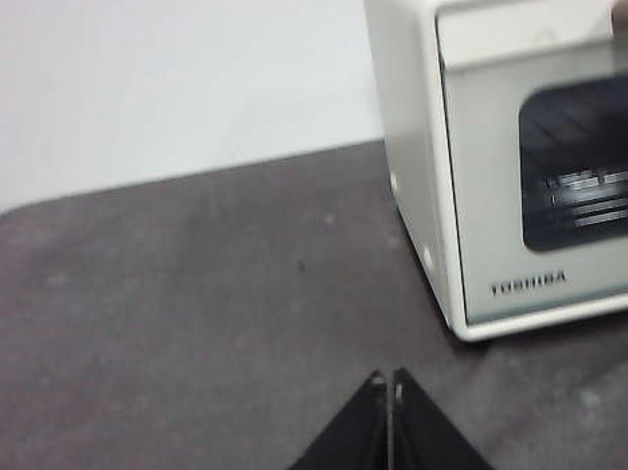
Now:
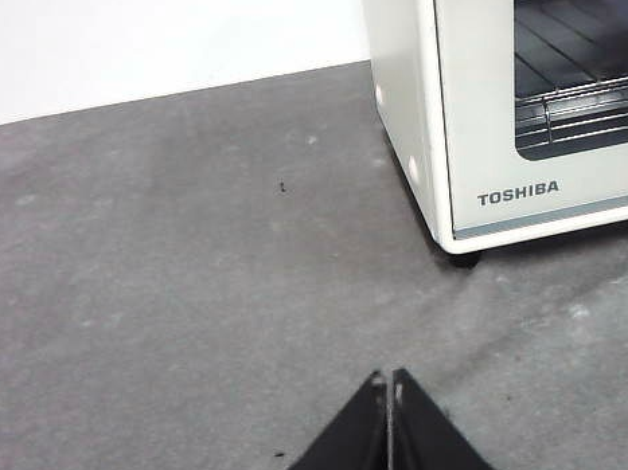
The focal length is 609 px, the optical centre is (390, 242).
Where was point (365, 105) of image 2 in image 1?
[380, 184]
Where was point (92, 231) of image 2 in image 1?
[120, 311]
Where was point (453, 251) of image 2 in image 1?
[467, 339]
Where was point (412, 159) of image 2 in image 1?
[426, 246]
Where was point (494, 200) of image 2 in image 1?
[504, 290]
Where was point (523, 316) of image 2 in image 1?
[536, 401]
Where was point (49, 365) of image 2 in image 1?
[79, 449]
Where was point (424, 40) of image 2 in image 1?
[437, 150]
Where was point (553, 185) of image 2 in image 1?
[560, 276]
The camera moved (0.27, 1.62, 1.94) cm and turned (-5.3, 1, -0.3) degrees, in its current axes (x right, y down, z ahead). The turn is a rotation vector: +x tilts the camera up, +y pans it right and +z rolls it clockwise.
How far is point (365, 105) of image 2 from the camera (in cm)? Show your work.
Same point in image 1: (380, 184)
Lens distortion: small
With the camera's turn undone = (380, 184) rotated by (5.3, -1, 0.3) degrees = (370, 126)
Parallax in y = 126 - 105 = 21 px
Pixels from centre = 126 - 242 = -116 px
Depth = (focal length * move down - pixels from centre * move ahead) / parallax = (609 * 1.62 - (-116) * 1.94) / 21 = (986.58 - (-225.04)) / 21 = 1211.62 / 21 = 57.7 cm
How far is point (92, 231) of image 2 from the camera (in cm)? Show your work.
Same point in image 1: (120, 311)
Lens distortion: small
With the camera's turn undone = (120, 311) rotated by (5.3, -1, 0.3) degrees = (109, 253)
Parallax in y = 253 - 231 = 22 px
Pixels from centre = 253 - 242 = 11 px
Depth = (focal length * move down - pixels from centre * move ahead) / parallax = (609 * 1.62 - 11 * 1.94) / 22 = (986.58 - 21.34) / 22 = 965.24 / 22 = 43.9 cm
